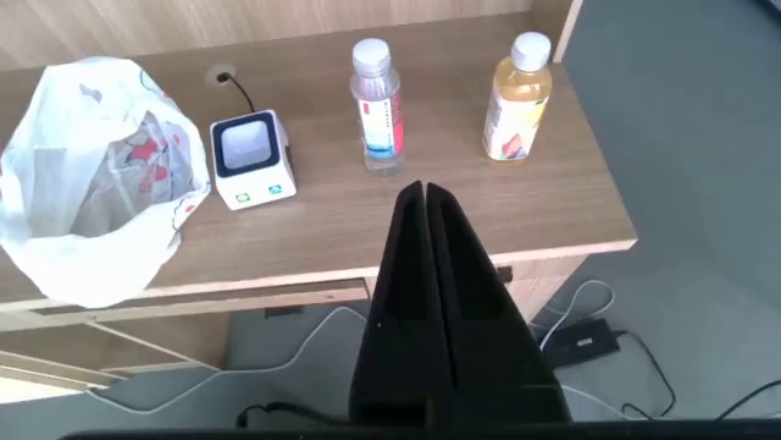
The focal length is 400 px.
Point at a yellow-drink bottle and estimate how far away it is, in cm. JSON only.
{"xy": [515, 100], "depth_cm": 46.2}
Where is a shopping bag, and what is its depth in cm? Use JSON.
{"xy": [92, 171], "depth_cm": 58.5}
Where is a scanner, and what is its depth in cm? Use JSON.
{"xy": [253, 159], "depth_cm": 51.7}
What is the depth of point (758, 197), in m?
1.372
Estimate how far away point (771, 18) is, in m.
1.858
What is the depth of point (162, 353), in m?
1.048
